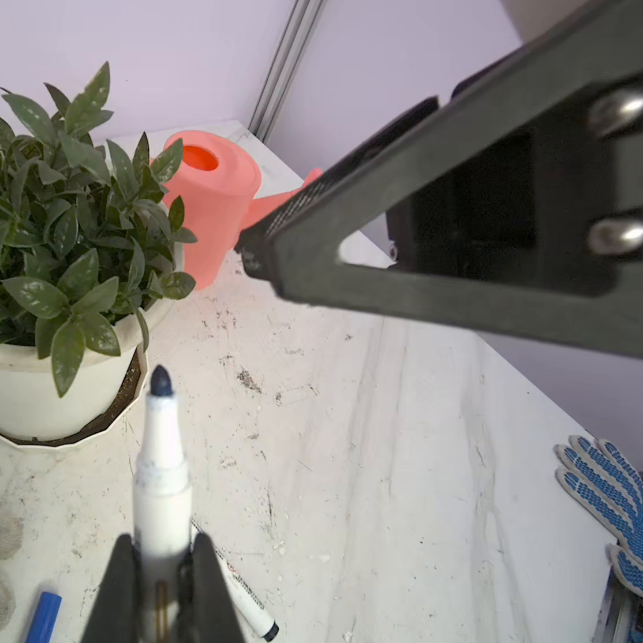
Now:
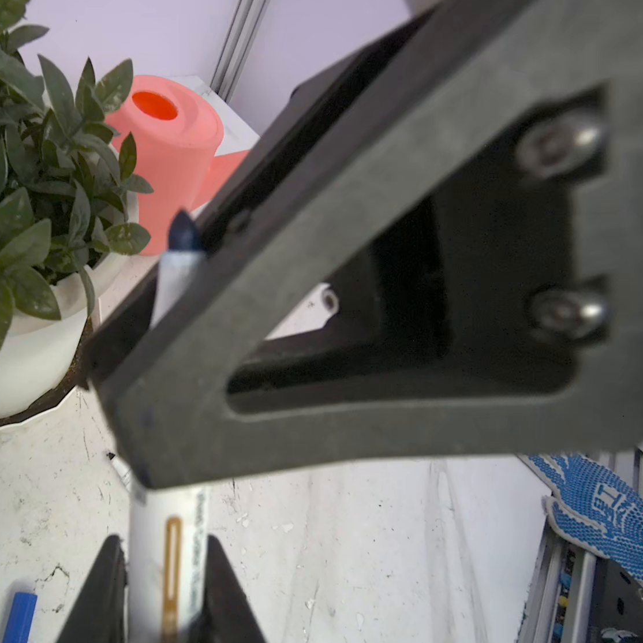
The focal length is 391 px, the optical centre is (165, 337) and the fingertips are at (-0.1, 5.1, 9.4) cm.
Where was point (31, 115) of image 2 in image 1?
[96, 183]
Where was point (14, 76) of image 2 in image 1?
[91, 161]
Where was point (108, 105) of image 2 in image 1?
[161, 176]
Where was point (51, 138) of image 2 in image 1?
[113, 203]
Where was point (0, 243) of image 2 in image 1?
[75, 292]
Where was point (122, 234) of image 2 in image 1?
[172, 281]
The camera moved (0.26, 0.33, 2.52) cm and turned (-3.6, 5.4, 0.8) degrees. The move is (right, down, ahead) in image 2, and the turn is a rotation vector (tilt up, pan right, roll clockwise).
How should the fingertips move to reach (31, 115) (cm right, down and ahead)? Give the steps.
Same point in image 1: (96, 183)
Lens distortion: small
With the camera's turn undone = (96, 183) rotated by (3.6, -5.4, -0.8) degrees = (52, 151)
Disparity in y = 151 − 115 = 36 px
Pixels from centre = 151 − 337 = -186 px
Depth = (focal length × move down − pixels from centre × move ahead) ÷ disparity = (391 × 0.33 − (-186) × 2.52) ÷ 36 = (129.03 − (-468.72)) ÷ 36 = 597.75 ÷ 36 = 16.6 cm
Right of the camera ≈ -5.7 cm
Down from the camera ≈ -8.8 cm
From the fingertips = (right, down, depth) − fingertips = (-5.7, -8.8, 16.6) − (-0.1, 5.1, 9.4) = (-5.6, -13.9, 7.2) cm
Is that point where the fingertips would close? no
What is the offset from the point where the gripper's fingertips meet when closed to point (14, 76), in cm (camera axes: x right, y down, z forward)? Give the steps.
Same point in image 1: (91, 161)
Lens distortion: small
With the camera's turn undone = (91, 161) rotated by (3.6, -5.4, -0.8) degrees = (46, 127)
Disparity in y = 127 − 76 = 51 px
Pixels from centre = 127 − 337 = -210 px
Depth = (focal length × move down − pixels from centre × move ahead) ÷ disparity = (391 × 0.33 − (-210) × 2.52) ÷ 51 = (129.03 − (-529.2)) ÷ 51 = 658.23 ÷ 51 = 12.9 cm
Right of the camera ≈ -5.0 cm
Down from the camera ≈ -8.1 cm
From the fingertips = (right, down, depth) − fingertips = (-5.0, -8.1, 12.9) − (-0.1, 5.1, 9.4) = (-4.9, -13.2, 3.5) cm
Is that point where the fingertips would close? no
